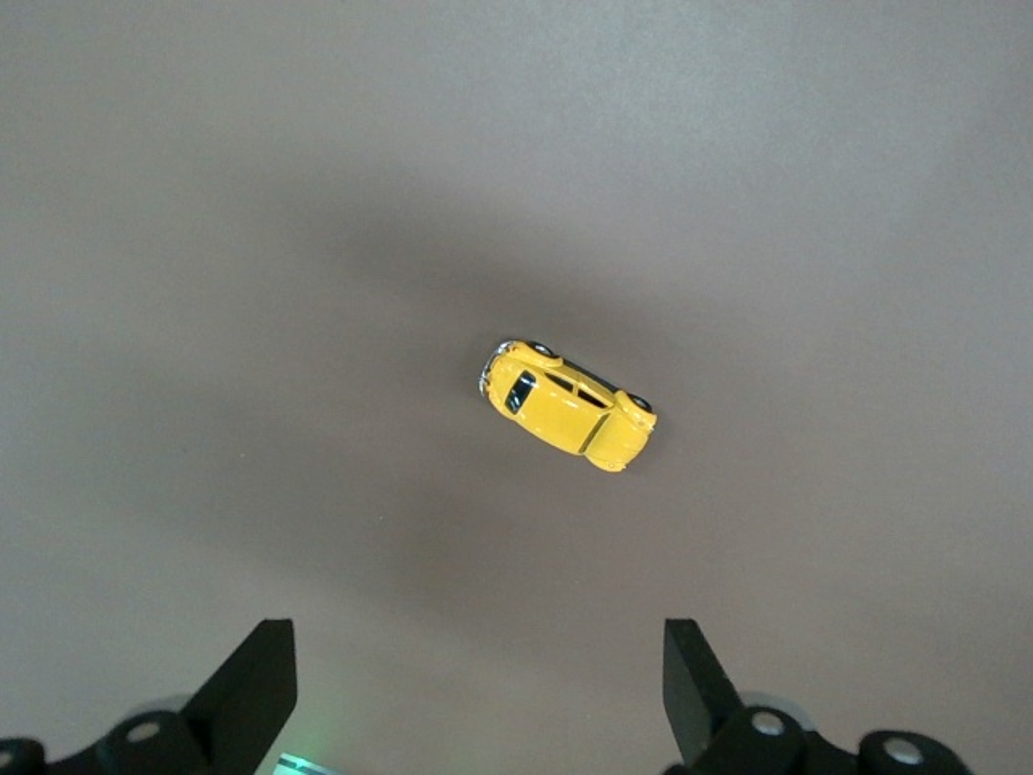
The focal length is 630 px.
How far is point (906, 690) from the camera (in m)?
0.460
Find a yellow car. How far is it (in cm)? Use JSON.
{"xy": [578, 412], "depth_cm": 35.7}
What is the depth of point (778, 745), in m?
0.098
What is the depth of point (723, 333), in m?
0.371
